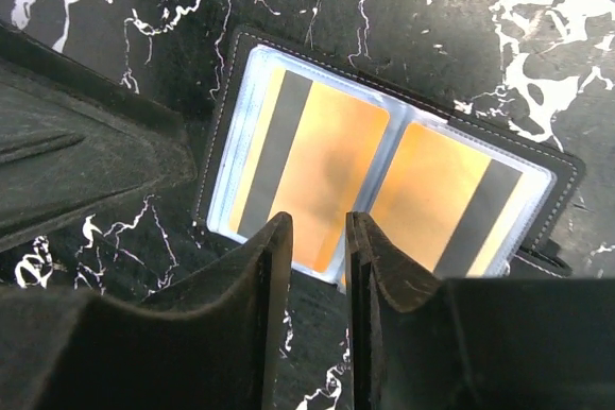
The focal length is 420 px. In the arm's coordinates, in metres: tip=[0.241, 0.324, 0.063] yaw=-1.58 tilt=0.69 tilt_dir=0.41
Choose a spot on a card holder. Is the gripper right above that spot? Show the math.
Card holder: pixel (317, 141)
Where the gripper would land: (346, 189)
Offset right in the image ≈ -0.013 m
Offset up in the image ≈ 0.020 m
Image right, in the arm's axes = (cos(yaw), sin(yaw)) = (cos(-1.58), sin(-1.58)) = (-0.009, -1.000)
Image up, in the arm's axes = (-sin(yaw), cos(yaw)) = (1.000, -0.009)
Move = offset right × image right + offset up × image up = -0.013 × (-0.009, -1.000) + 0.020 × (1.000, -0.009) = (0.020, 0.013) m
Target = tip + move = (0.241, 0.324) + (0.020, 0.013) = (0.261, 0.337) m
Length of the move = √(0.020² + 0.013²) = 0.024 m
Lined up (within 0.02 m)? 0.024 ≥ 0.02, so no
